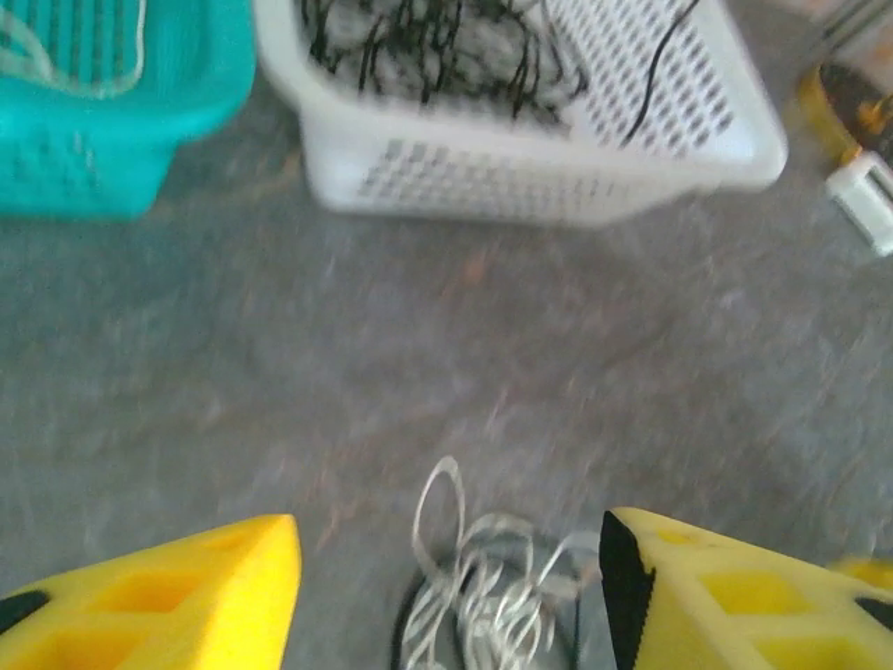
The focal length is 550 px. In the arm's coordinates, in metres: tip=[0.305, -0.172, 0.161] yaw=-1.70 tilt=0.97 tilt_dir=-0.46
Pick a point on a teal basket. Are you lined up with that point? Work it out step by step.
Teal basket: pixel (78, 154)
Spot straight below the gripper: (290, 571)
Gap right in the picture ≈ -0.095 m
Gap up in the picture ≈ 0.123 m
Picture right, in the arm's axes = (cos(yaw), sin(yaw)) = (cos(-1.70), sin(-1.70)) = (-0.129, -0.992)
Picture up, in the arm's axes = (-sin(yaw), cos(yaw)) = (0.992, -0.129)
Move = gap right × picture right + gap up × picture up = -0.095 × (-0.129, -0.992) + 0.123 × (0.992, -0.129) = (0.134, 0.078) m
Goal = tip + move = (0.305, -0.172) + (0.134, 0.078) = (0.439, -0.094) m
Length of the move = √(0.134² + 0.078²) = 0.155 m
Lined up (within 0.02 m)? 0.155 ≥ 0.02, so no
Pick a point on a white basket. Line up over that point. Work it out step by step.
White basket: pixel (383, 159)
Spot straight below the gripper: (290, 571)
Gap right in the picture ≈ 0.008 m
Gap up in the picture ≈ 0.154 m
Picture right, in the arm's axes = (cos(yaw), sin(yaw)) = (cos(-1.70), sin(-1.70)) = (-0.129, -0.992)
Picture up, in the arm's axes = (-sin(yaw), cos(yaw)) = (0.992, -0.129)
Move = gap right × picture right + gap up × picture up = 0.008 × (-0.129, -0.992) + 0.154 × (0.992, -0.129) = (0.152, -0.028) m
Goal = tip + move = (0.305, -0.172) + (0.152, -0.028) = (0.457, -0.200) m
Length of the move = √(0.152² + (-0.028)²) = 0.155 m
Already lined up (within 0.02 m)? 0.155 ≥ 0.02, so no
